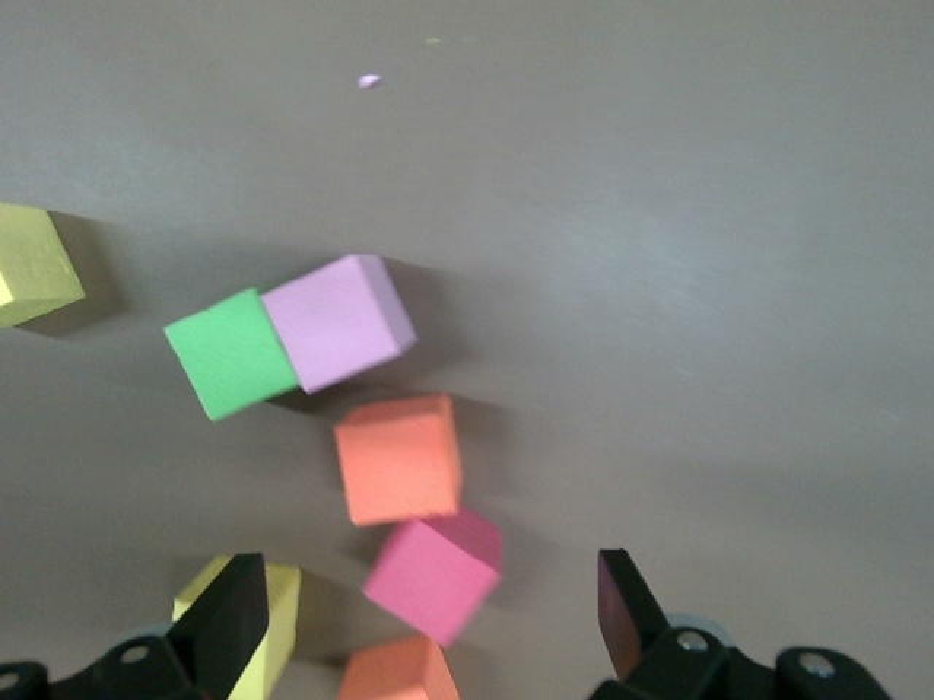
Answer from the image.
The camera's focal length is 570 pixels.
The horizontal and vertical correction to target the green block seen at [228, 349] is 13 centimetres left and 4 centimetres up.
Measured left/right from the fingertips, the yellow cube seen at [40, 283] sits 25 centimetres left.
To bring the tool in line with the orange block seen at [403, 670], nudge it left.
Compared with the fingertips, the mauve-pink block seen at [339, 317] sits off to the side by 6 centimetres left.
